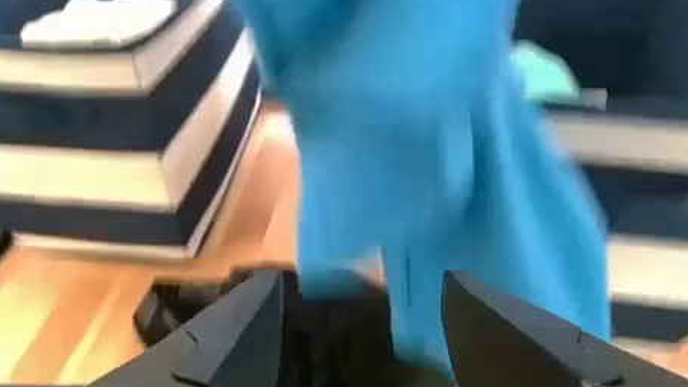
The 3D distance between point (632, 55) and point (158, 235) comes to 0.589 meters.
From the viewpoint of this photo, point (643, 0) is 0.582 meters away.
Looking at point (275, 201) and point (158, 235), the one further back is point (275, 201).
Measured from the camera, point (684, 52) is 0.525 meters away.
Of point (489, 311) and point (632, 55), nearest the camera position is point (489, 311).
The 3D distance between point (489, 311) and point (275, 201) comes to 0.530 meters.
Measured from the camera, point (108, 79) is 0.343 meters away.
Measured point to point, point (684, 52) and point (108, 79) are 0.547 meters apart.
